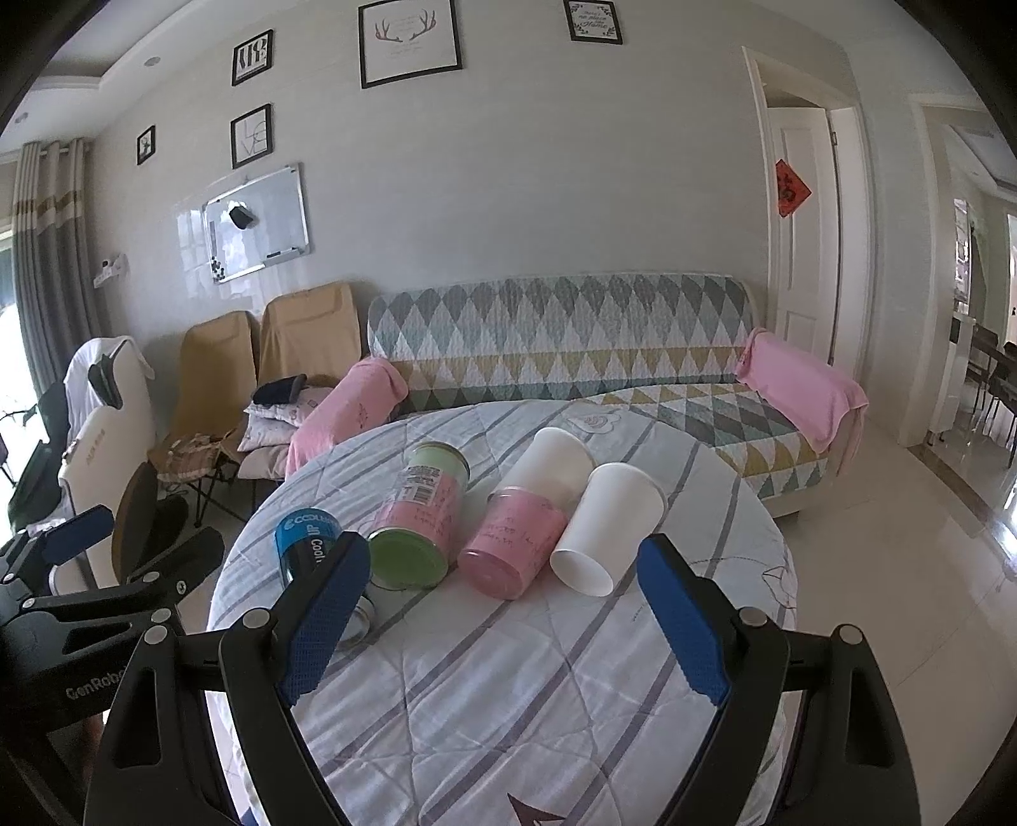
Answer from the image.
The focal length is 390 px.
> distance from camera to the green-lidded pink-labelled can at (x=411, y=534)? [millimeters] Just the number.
268
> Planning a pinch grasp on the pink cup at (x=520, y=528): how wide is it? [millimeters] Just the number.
55
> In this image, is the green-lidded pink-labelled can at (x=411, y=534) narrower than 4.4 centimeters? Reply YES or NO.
NO
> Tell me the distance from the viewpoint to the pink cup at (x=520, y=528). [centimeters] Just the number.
27.3
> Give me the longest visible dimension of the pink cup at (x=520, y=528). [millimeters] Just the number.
85
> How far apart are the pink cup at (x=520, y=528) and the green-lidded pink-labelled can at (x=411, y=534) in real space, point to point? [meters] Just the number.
0.078
